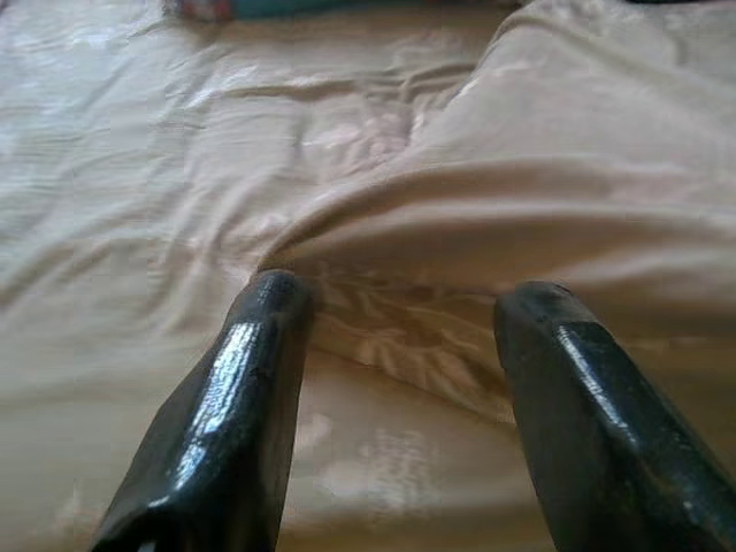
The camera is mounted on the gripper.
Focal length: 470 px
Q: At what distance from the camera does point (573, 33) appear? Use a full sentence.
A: The depth of point (573, 33) is 52.9 centimeters.
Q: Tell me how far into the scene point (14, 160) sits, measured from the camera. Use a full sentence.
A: The z-distance from the camera to point (14, 160) is 53.2 centimeters.
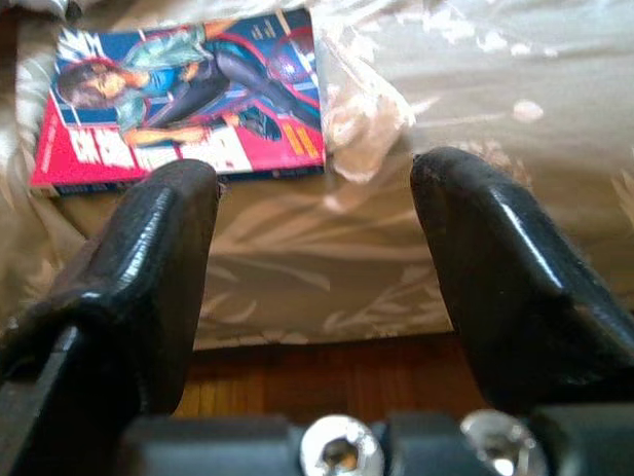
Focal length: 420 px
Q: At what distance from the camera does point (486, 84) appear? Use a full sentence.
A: The depth of point (486, 84) is 31.8 centimeters.
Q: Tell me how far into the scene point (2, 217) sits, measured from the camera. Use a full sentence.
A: The z-distance from the camera to point (2, 217) is 29.2 centimeters.
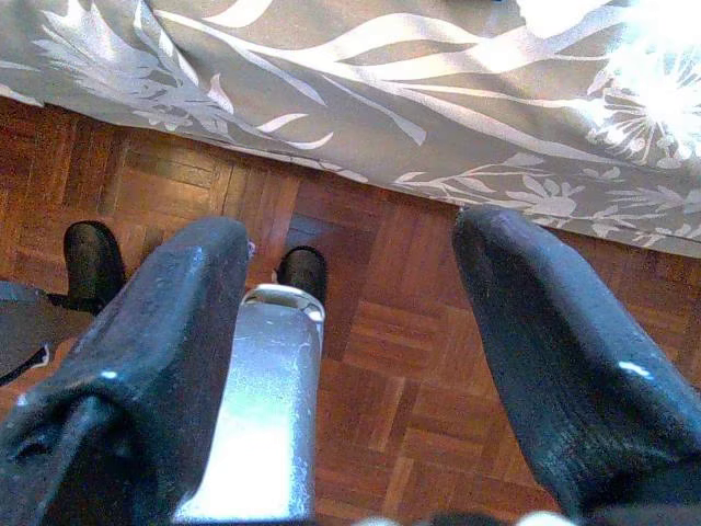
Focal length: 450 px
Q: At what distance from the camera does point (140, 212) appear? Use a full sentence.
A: The depth of point (140, 212) is 65.5 centimeters.
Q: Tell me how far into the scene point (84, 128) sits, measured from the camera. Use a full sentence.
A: The z-distance from the camera to point (84, 128) is 63.4 centimeters.
